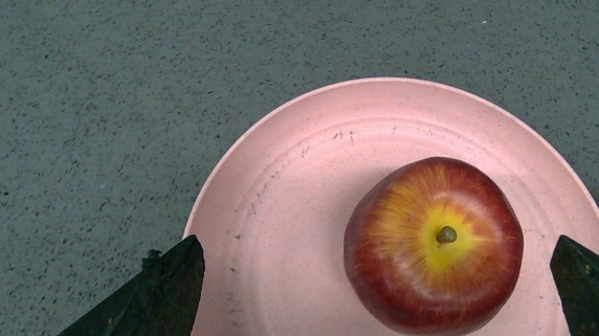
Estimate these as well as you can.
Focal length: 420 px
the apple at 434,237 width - 0.08 m
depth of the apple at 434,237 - 0.17 m
